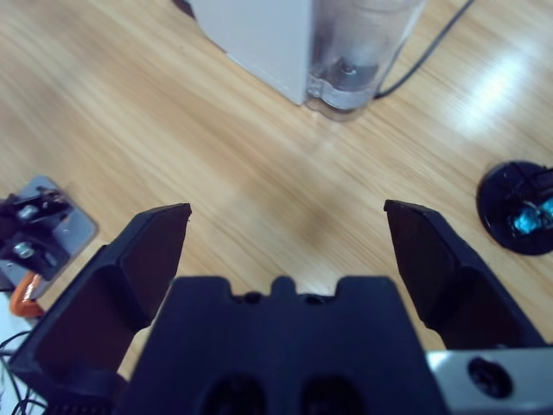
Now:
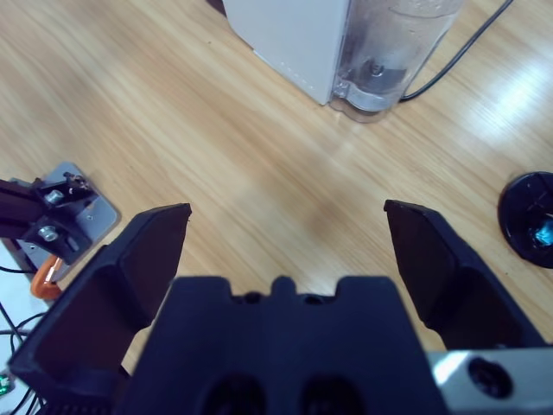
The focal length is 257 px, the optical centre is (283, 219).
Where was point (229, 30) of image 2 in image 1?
[200, 34]
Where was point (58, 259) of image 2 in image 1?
[36, 276]
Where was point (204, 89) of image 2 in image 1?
[178, 94]
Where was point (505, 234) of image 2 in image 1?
[484, 225]
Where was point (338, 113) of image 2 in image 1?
[315, 113]
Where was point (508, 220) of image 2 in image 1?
[487, 211]
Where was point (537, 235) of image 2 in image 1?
[516, 223]
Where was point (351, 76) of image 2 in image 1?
[324, 75]
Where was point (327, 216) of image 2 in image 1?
[310, 216]
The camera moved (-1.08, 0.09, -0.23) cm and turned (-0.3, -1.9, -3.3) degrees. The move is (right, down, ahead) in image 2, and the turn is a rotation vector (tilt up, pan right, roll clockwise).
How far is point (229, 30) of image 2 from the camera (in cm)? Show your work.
Match in image 1: (200, 34)
Lens distortion: small
Corrected for the turn = (200, 34) rotated by (0.3, 1.9, 3.3) degrees = (220, 29)
Disparity in x = 220 − 229 = -9 px, too small to triangulate
Depth by eye ≈ 35.2 cm
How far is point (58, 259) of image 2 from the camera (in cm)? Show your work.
Match in image 1: (36, 276)
Lens distortion: too large to triangulate
Depth by eye ≈ 29.0 cm
